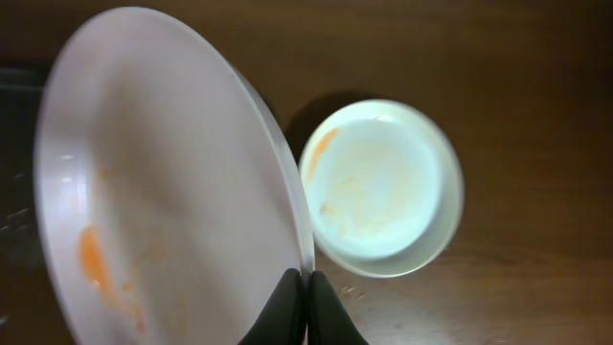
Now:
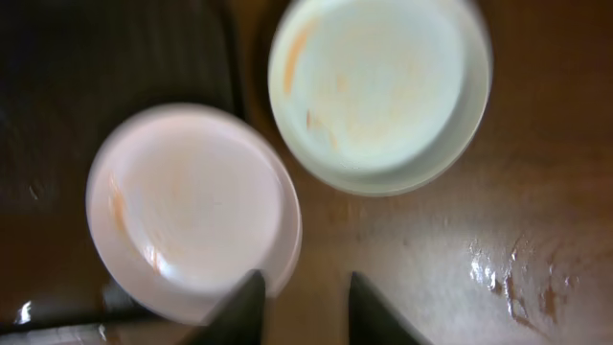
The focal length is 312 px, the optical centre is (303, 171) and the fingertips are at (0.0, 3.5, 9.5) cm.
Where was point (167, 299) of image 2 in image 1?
out of view
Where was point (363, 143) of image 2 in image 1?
[366, 231]
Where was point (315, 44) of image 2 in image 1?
[334, 151]
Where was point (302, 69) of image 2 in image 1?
[322, 167]
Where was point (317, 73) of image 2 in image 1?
[334, 170]
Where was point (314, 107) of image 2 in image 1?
[329, 199]
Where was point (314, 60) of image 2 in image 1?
[333, 163]
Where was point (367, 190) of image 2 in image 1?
[367, 271]
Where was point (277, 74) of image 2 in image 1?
[304, 166]
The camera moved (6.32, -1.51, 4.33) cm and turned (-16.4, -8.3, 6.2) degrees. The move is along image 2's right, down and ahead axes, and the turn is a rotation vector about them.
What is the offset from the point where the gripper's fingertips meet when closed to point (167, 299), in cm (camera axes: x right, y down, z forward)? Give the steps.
Same point in image 1: out of view, so can't triangulate
Estimated depth ≈ 29.5 cm
Right of the camera ≈ -13.0 cm
Down from the camera ≈ 12.2 cm
Offset = (right, down, depth) − fingertips = (-13.0, 12.2, 29.5) − (0.0, 3.5, 9.5) = (-13.0, 8.7, 20.0) cm
If I closed now, would that point be between the fingertips? no
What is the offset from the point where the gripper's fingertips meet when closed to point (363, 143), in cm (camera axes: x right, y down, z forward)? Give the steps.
Same point in image 1: (366, 231)
Lens distortion: small
Without the rotation = (366, 231) rotated by (16.4, 8.3, -6.2) degrees = (416, 132)
Shift in x = 416 − 363 = 53 px
Pixels from centre = 416 − 303 = 113 px
Depth = (focal length × move right − pixels from centre × move ahead) / shift = (312 × 6.32 − 113 × 4.33) / 53 = (1971.84 − 489.29) / 53 = 1482.55 / 53 = 28.0 cm
Right of the camera = (x − centre x) × depth / focal length = (363 − 303) × 28.0 / 312 = 5.4 cm
Down from the camera = (y − centre y) × depth / focal length = (143 − 171) × 28.0 / 312 = -2.5 cm
Offset = (right, down, depth) − fingertips = (5.4, -2.5, 28.0) − (0.0, 3.5, 9.5) = (5.4, -6.0, 18.5) cm
If I closed now, would that point be between the fingertips? no
